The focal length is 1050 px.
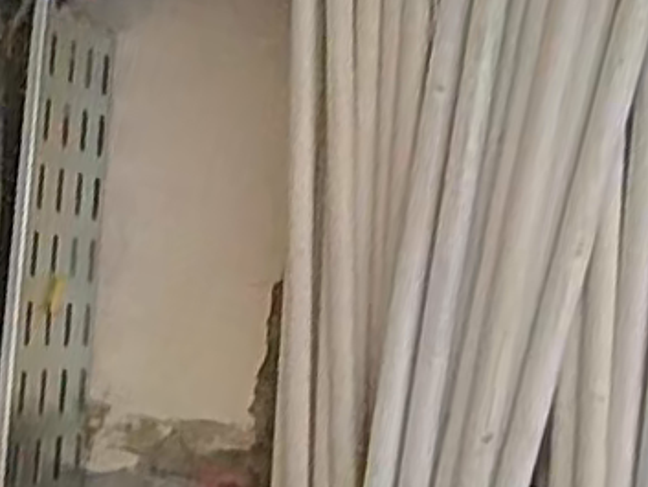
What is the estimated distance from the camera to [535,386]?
65.2cm

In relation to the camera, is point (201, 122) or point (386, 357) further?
point (201, 122)

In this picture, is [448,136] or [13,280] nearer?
[448,136]

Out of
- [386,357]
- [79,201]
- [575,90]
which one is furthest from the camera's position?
[79,201]

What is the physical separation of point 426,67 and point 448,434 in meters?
0.228

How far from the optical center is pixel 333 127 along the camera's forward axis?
681 millimetres

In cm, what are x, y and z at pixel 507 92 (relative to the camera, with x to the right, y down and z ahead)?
(10.7, -8.9, 62.9)

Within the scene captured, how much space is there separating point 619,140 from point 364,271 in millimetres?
180

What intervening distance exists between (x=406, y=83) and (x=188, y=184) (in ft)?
0.845

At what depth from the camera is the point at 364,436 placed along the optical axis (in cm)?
71.2

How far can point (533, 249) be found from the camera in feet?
2.081

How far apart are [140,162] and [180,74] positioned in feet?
0.259

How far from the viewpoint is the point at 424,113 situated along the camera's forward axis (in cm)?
65.3

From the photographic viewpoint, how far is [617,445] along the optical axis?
0.647 metres

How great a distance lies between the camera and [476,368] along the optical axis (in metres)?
0.656

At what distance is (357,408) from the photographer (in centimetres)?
71.2

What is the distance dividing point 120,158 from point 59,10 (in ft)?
0.429

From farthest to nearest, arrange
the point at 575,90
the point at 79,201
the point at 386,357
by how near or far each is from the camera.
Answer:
the point at 79,201 > the point at 386,357 > the point at 575,90

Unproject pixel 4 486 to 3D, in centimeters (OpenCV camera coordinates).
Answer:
(-23.2, 17.6, 75.3)

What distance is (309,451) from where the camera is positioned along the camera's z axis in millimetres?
724

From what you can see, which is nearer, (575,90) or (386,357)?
(575,90)

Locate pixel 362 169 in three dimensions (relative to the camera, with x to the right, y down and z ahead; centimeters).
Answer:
(2.4, -4.7, 68.2)

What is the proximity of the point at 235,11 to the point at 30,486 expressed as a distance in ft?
1.313
